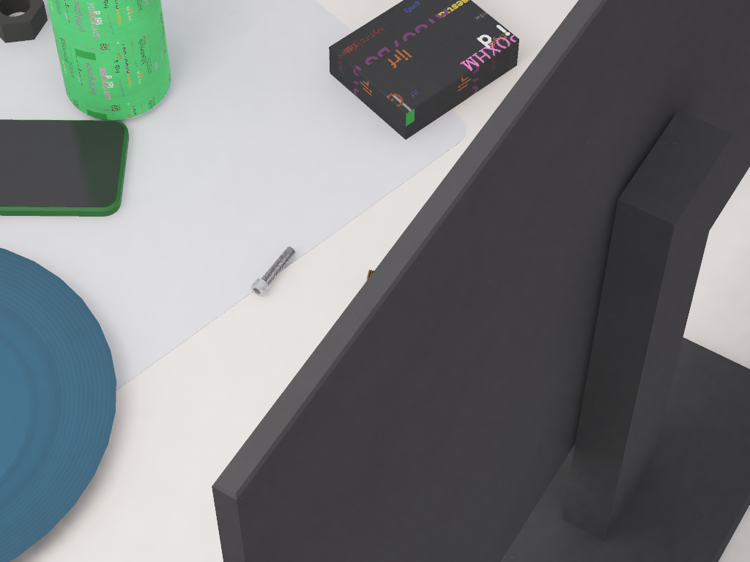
- How far is it from the spot at (254, 544) over to the nut near (21, 23)? I need it in m.
- 0.700 m
- How much distance lies between the bolt near (272, 272) and the box near (422, 60), point to point? I need it in m.
- 0.173 m
- Is the bolt near (272, 272) less than 1.4 m from the camera?
- Yes
- how far away is the box near (422, 60) from the camera in this shot
I need it in m.
- 1.103 m
- Depth comparison between the spot at (259, 488) and the nut near (21, 23): which is farther?
- The nut near (21, 23)
- What's the range from the camera to the spot at (88, 130)? I need it in m.
- 1.094 m
